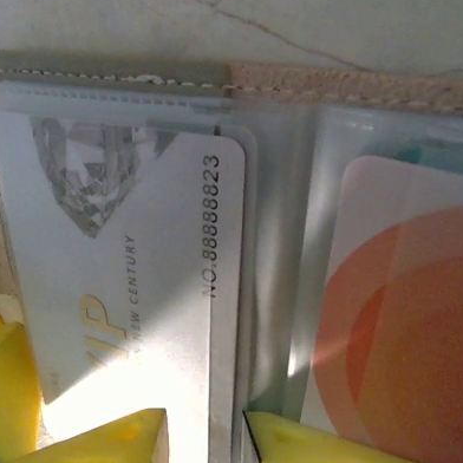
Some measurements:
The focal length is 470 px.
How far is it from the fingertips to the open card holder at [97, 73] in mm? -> 72
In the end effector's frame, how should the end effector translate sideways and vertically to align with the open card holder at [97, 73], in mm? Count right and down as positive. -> -20, -65
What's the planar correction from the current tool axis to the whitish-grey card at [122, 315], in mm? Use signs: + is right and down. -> -17, -20
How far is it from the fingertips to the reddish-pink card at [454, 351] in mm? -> 50
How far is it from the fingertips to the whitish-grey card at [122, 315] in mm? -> 29
